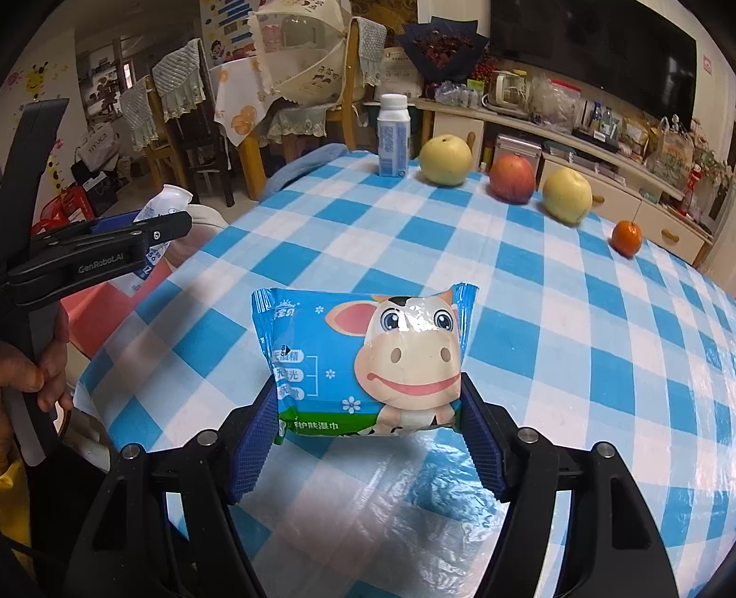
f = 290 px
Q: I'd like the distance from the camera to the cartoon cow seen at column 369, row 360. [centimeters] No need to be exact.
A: That's 10 centimeters.
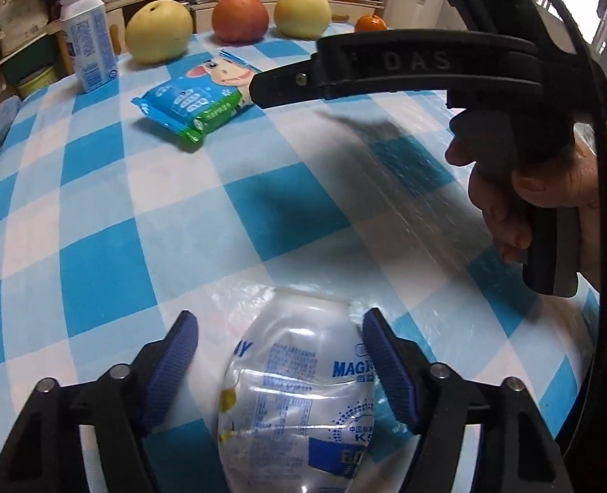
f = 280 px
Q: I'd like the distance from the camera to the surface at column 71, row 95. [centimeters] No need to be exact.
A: That's 20 centimeters.
